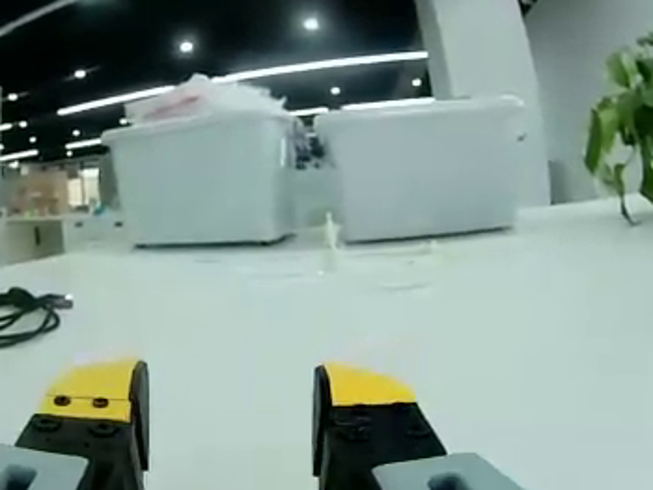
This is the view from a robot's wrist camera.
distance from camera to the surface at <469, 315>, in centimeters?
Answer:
about 30.4 cm
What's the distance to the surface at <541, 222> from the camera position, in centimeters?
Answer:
about 74.2 cm
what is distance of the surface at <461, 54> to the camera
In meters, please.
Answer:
about 2.564 m
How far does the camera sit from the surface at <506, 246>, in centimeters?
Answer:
about 56.2 cm
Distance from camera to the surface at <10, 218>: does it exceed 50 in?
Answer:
yes
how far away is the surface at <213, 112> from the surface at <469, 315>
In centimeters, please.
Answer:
about 63.0 cm
